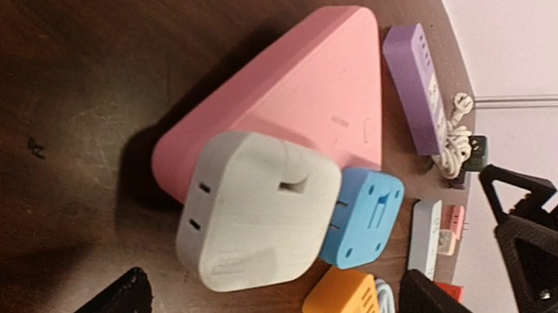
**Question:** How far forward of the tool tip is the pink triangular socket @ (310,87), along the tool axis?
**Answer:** 2.6 inches

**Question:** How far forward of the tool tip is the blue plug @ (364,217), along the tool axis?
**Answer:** 2.5 inches

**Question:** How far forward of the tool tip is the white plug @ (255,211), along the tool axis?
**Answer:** 0.7 inches

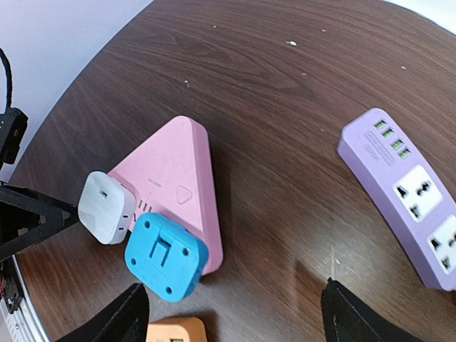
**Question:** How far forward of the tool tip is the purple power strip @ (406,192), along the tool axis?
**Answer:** 2.6 inches

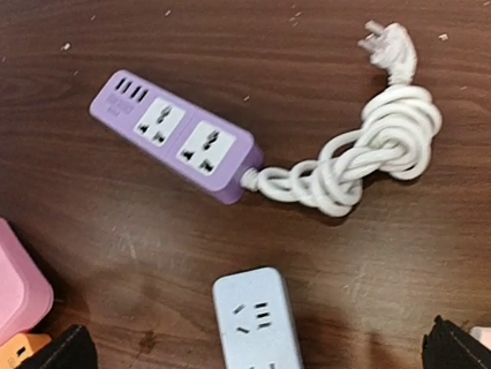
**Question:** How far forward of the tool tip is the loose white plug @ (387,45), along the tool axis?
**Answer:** 8.4 inches

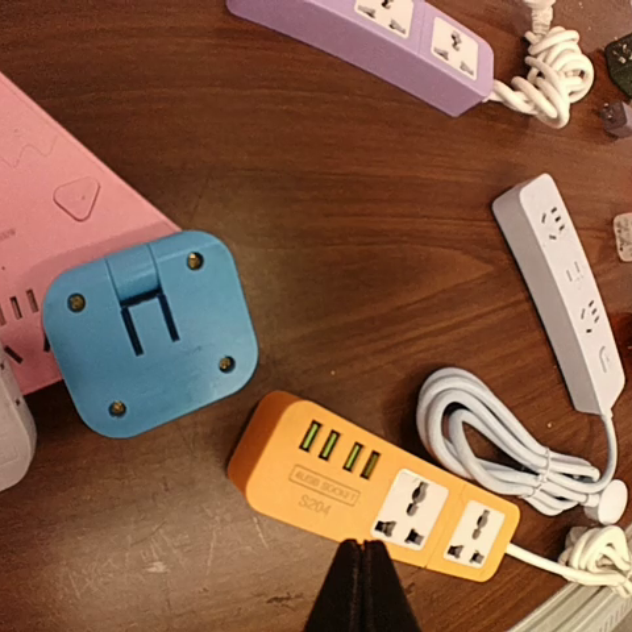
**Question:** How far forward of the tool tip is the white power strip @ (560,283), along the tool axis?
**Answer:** 7.2 inches

